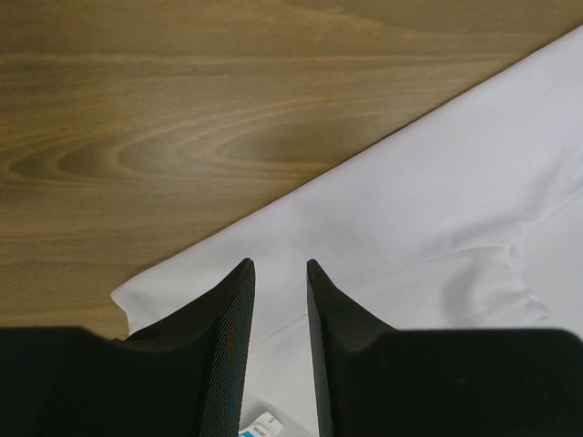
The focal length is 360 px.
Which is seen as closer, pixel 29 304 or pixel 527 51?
pixel 527 51

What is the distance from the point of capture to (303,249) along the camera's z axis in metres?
0.216

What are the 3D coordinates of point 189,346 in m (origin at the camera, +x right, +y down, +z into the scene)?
(-0.018, 0.022, 0.063)

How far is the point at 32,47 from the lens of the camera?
19.3 centimetres

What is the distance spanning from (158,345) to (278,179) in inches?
5.99

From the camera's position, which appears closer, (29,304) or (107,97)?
(107,97)

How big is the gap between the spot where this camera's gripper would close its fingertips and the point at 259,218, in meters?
0.068

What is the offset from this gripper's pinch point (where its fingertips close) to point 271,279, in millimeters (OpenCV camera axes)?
(-8, 16, 69)

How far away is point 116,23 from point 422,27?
16.7 centimetres

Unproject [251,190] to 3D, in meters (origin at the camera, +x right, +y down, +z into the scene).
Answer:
(-0.025, -0.019, 0.209)

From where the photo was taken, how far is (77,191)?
0.208m

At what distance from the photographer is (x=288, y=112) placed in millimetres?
201

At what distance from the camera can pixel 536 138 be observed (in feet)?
0.675

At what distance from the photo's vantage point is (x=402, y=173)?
208 mm

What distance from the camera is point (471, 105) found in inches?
7.94

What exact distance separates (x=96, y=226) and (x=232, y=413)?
162 millimetres

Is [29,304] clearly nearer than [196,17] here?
No

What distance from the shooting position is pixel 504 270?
220 mm

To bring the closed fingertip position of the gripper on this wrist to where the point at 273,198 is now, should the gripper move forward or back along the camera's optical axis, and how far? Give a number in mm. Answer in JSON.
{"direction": "forward", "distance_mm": 61}

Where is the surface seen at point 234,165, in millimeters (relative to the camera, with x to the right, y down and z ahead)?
(-34, -33, 206)

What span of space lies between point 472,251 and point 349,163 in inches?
3.70

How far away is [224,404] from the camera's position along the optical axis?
0.086 m

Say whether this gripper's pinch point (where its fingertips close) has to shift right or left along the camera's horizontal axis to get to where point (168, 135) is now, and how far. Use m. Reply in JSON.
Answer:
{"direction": "left", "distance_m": 0.065}

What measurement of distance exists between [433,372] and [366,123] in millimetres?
188

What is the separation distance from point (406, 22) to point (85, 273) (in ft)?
0.780
